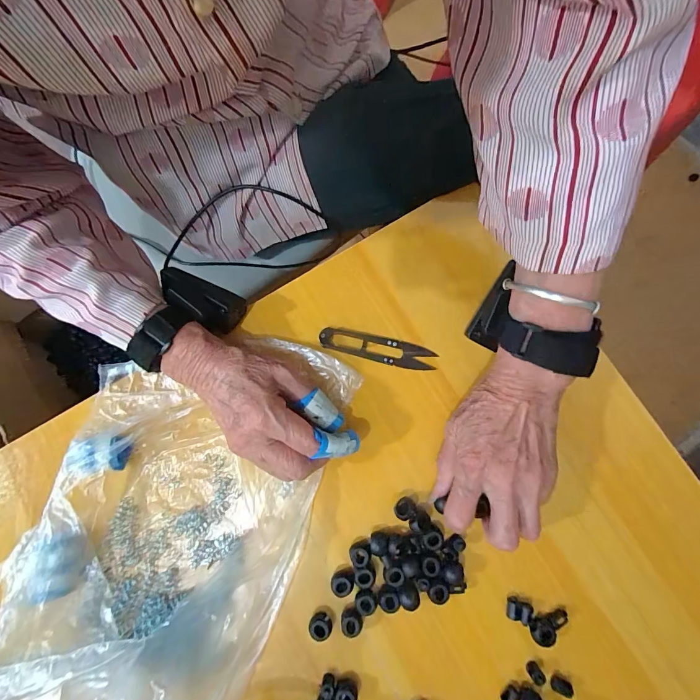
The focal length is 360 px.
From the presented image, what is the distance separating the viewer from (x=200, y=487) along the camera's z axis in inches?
11.77

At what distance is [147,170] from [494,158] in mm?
275

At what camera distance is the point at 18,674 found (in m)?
0.23

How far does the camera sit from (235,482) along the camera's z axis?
300 mm

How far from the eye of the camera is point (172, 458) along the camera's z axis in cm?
30.3

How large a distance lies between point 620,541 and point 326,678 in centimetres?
25.3

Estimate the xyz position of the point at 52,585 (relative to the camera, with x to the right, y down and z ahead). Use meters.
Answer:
(-0.215, 0.170, 0.258)

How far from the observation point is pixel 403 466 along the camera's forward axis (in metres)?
0.30

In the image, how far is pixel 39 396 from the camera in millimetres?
677

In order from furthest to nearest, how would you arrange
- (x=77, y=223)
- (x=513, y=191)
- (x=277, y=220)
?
(x=277, y=220), (x=77, y=223), (x=513, y=191)

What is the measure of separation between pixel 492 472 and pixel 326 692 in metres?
0.20

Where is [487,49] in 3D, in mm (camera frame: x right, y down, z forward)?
(74, -161, 191)

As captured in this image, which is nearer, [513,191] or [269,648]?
[513,191]

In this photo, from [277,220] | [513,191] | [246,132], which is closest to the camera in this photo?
[513,191]

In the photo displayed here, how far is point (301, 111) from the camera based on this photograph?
1.059ft

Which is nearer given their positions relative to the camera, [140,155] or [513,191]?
[513,191]

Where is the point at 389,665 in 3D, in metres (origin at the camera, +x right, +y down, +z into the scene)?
(0.031, 0.246, 0.277)

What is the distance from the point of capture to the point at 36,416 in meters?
0.65

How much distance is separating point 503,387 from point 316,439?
143 mm

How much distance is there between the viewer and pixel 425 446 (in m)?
0.30

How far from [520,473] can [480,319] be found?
0.12 m

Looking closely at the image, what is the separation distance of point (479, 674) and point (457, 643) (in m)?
0.03
